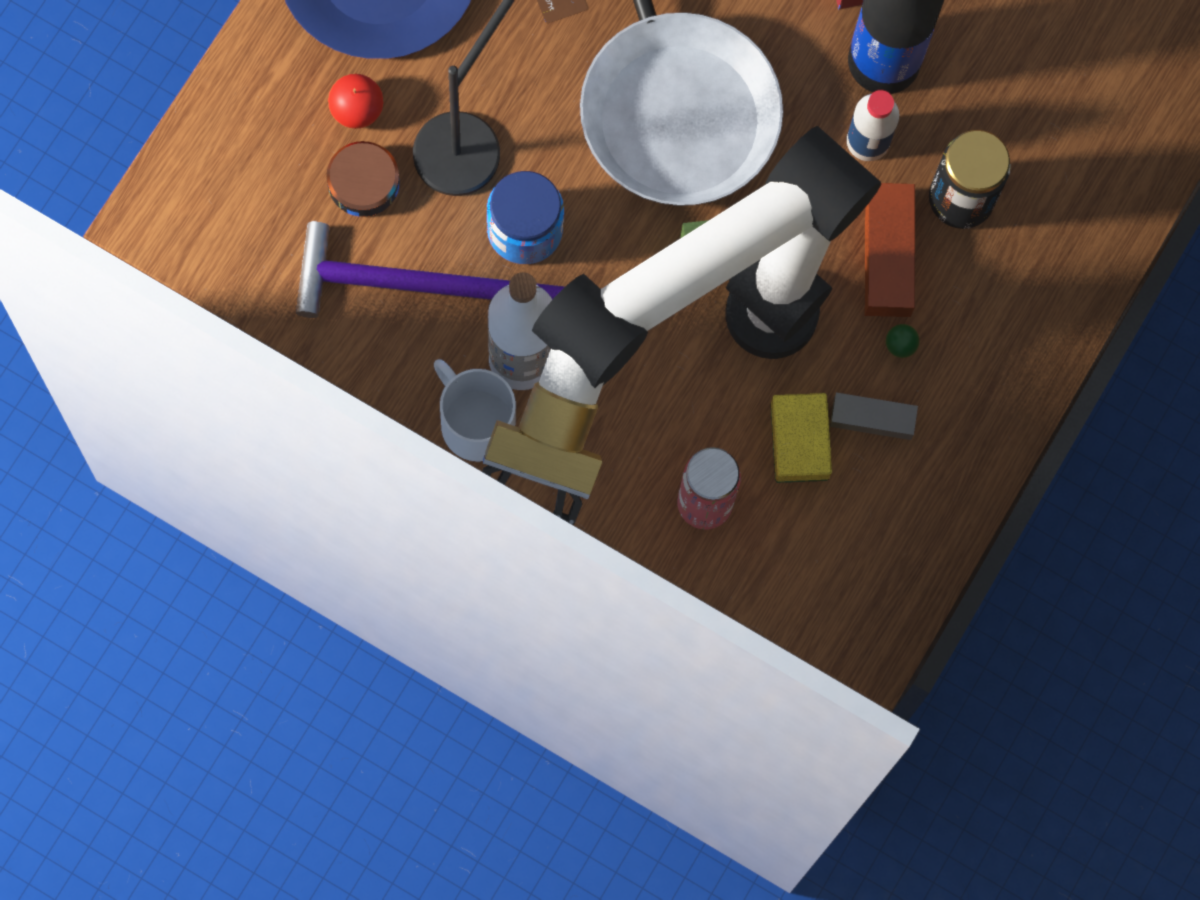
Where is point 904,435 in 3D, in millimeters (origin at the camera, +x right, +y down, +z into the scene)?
(355, -17, 3807)

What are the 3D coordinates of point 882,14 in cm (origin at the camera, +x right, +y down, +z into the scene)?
(32.0, -49.3, 369.8)

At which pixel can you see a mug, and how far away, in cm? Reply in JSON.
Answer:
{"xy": [472, 408], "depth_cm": 381.2}

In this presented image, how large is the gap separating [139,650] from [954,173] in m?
1.447

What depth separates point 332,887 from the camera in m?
4.481

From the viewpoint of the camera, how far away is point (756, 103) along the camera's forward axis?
390.8 centimetres

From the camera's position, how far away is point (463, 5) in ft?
12.830

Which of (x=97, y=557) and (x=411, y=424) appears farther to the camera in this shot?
(x=97, y=557)

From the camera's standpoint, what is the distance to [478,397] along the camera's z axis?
12.516 ft

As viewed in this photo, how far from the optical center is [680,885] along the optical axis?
14.748 ft

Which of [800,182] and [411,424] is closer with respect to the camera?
[800,182]

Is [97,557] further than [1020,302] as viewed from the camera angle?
Yes

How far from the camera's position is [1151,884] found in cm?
451.4

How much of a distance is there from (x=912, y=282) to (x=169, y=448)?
933 millimetres

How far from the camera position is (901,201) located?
3849mm

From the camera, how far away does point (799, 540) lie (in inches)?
149.21

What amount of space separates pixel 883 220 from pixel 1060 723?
3.346 ft

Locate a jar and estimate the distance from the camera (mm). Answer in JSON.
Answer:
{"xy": [969, 179], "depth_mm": 3749}

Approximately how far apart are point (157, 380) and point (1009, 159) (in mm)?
1004
